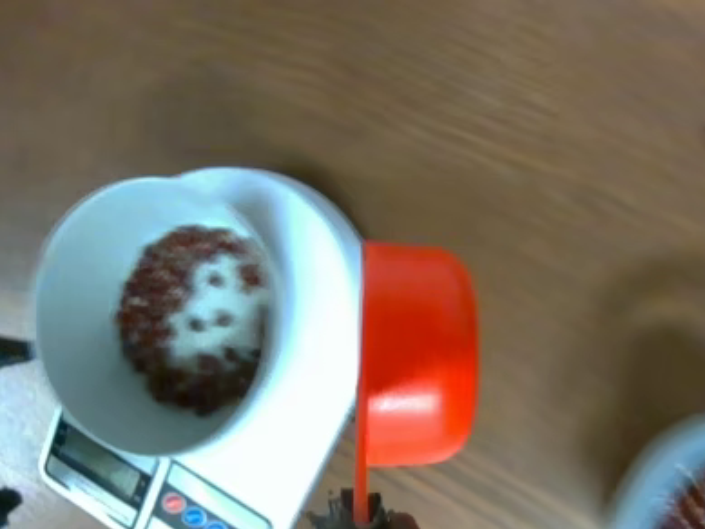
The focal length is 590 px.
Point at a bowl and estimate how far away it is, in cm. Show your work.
Pixel: (133, 211)
Edges: (156, 178), (156, 455)
Span in pixels = 455 - 178 = 277 px
Real span: about 12.1 cm
Distance from the camera = focal length * real span / span in pixels = 590 * 12.1 / 277 = 25.8 cm
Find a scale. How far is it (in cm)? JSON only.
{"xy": [205, 506], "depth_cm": 31.9}
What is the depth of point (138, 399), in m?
0.290
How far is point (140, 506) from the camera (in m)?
0.332
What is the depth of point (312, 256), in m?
0.282
